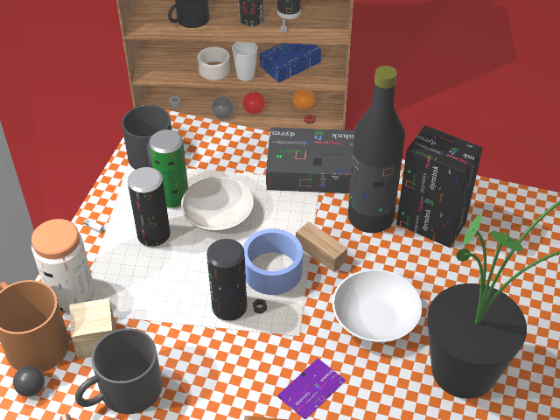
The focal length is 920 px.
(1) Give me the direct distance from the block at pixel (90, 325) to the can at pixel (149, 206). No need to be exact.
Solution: About 0.2 meters
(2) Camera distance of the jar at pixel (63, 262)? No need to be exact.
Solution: About 1.3 meters
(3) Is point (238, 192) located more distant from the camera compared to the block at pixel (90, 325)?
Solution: Yep
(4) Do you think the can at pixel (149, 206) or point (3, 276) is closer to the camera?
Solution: The can at pixel (149, 206)
